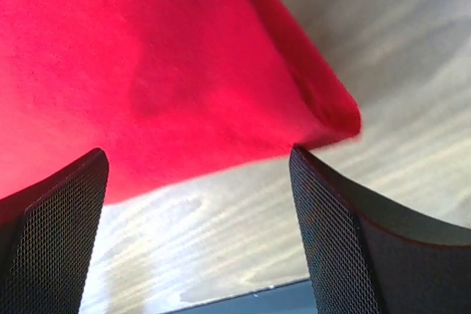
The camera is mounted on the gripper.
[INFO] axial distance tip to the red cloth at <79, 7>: 22 millimetres
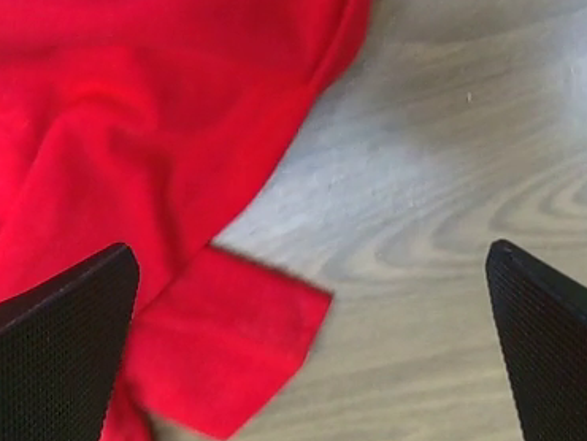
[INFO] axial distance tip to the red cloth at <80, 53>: 69 millimetres
